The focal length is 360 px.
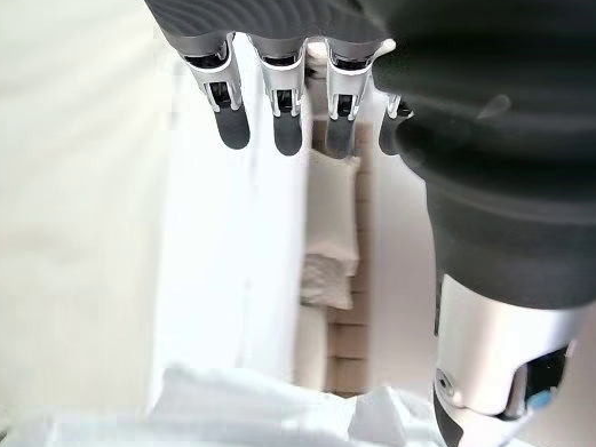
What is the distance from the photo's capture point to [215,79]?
144mm

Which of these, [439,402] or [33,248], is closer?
[439,402]

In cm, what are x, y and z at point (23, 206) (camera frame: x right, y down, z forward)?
(-27.6, -1.8, 36.7)

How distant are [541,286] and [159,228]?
581mm

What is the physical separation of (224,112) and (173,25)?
0.07m

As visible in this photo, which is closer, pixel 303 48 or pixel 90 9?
pixel 303 48

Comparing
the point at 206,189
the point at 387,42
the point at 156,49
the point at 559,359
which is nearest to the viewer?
the point at 559,359

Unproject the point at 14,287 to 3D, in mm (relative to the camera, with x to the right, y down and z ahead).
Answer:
(-280, 63, 361)

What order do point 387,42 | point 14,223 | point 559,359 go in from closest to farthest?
point 559,359 < point 387,42 < point 14,223

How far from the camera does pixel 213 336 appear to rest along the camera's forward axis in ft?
2.56

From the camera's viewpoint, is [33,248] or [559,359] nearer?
[559,359]

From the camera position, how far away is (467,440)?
0.09 meters

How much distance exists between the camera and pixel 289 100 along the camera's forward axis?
0.16 meters

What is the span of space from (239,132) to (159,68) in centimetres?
47.2

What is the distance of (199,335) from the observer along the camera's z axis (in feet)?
2.34

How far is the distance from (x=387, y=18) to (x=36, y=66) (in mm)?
444

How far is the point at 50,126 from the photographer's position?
392 millimetres

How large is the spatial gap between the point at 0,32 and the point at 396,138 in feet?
1.44

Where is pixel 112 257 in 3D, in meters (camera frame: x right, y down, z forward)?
(-0.245, 0.045, 0.480)

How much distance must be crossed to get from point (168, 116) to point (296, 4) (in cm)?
57.3

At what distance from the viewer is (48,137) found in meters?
0.39

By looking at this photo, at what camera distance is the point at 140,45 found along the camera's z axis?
0.52 m

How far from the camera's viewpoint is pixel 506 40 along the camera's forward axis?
47mm
